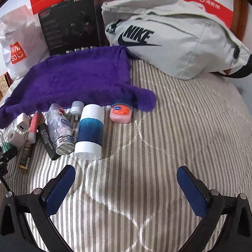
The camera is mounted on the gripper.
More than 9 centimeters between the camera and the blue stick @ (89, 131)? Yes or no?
yes
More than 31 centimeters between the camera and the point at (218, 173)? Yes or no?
no
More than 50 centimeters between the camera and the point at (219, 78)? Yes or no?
no
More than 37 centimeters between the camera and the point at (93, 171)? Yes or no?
no
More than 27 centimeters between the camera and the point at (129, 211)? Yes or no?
no
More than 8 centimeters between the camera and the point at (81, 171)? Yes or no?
yes
